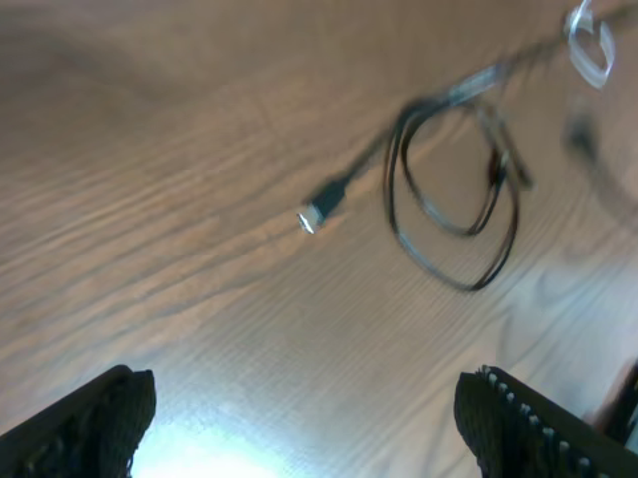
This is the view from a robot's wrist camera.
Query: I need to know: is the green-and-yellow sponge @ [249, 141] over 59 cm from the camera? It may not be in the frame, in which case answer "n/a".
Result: n/a
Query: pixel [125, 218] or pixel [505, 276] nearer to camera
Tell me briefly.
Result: That would be pixel [125, 218].
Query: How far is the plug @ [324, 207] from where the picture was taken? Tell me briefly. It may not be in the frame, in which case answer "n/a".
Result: That's 33.6 cm.
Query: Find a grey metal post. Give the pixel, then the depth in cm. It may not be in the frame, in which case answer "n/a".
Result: n/a
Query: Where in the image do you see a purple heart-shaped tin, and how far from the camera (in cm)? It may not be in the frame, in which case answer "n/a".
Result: n/a
